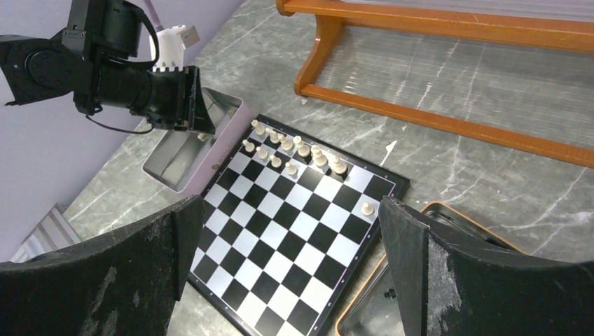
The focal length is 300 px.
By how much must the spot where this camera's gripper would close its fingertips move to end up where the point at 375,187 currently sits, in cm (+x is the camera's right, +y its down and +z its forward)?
(10.5, 1.0, 26.7)

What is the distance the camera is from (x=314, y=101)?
53.3 cm

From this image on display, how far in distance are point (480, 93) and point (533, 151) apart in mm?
113

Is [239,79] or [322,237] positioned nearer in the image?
[322,237]

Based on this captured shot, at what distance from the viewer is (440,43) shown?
500 mm

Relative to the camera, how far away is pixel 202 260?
1.472 feet

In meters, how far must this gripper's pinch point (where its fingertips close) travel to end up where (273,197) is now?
0.311

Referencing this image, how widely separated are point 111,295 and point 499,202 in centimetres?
41.9

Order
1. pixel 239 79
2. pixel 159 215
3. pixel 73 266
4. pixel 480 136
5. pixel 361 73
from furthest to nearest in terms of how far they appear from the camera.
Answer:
pixel 239 79
pixel 361 73
pixel 480 136
pixel 159 215
pixel 73 266

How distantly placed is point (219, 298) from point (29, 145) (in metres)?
0.460

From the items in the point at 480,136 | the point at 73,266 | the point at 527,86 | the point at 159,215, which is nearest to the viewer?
the point at 73,266

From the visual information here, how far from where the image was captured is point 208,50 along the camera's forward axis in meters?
0.691

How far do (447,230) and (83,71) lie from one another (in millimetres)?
394

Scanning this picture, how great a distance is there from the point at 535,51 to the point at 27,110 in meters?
0.827

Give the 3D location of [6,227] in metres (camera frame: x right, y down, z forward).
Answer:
(-0.565, 0.117, 0.575)

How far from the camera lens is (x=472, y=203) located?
384 millimetres

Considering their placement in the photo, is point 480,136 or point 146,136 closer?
point 480,136

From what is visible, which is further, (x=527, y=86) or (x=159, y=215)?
(x=527, y=86)

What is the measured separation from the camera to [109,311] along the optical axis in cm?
7.7

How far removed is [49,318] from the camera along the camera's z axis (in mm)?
60

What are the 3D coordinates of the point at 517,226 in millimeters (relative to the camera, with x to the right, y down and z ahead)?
(256, 71, 358)

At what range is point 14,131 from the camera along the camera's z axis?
520 mm

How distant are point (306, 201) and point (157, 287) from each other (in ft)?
1.116

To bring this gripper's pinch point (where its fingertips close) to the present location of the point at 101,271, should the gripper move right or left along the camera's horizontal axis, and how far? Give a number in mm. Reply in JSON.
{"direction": "left", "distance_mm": 44}

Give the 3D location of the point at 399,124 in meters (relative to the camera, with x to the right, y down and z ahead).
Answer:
(0.148, -0.063, 0.463)

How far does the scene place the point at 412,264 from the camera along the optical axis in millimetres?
105

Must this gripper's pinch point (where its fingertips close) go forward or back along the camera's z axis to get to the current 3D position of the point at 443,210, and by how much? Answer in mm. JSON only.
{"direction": "forward", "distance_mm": 219}
